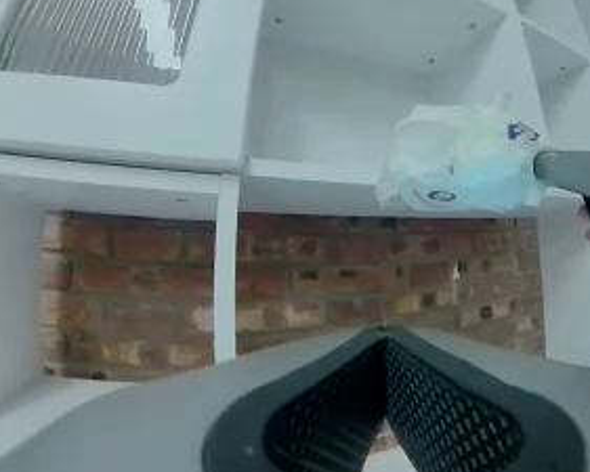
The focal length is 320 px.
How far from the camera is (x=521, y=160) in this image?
0.574ft

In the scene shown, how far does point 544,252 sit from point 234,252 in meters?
0.719

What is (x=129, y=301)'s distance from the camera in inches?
20.34

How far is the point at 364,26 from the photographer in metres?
0.447

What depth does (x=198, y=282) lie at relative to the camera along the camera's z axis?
1.773 ft

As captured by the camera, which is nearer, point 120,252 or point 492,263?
point 120,252

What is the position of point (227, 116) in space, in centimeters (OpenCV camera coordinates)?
(-5.5, -9.1, 24.1)

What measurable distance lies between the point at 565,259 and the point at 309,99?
655 mm

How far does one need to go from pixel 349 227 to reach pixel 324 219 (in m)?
0.052

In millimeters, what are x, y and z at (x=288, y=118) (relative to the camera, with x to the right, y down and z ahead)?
(-16, -194, 514)

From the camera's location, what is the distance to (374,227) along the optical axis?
2.019ft

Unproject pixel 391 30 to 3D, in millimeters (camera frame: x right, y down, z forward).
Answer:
(150, -350, 448)

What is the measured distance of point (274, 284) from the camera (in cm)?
56.8

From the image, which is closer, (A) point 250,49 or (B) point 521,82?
(A) point 250,49

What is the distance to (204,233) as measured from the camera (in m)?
0.544

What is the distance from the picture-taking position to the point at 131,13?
0.772 ft

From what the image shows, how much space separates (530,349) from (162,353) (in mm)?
853

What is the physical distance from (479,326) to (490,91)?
0.539 metres

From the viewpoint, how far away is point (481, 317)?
669mm

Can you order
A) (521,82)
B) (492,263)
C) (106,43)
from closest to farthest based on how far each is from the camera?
(106,43) → (521,82) → (492,263)

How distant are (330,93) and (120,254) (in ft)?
1.458

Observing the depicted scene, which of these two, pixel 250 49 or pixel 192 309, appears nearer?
pixel 250 49

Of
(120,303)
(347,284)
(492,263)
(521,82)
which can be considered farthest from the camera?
(492,263)
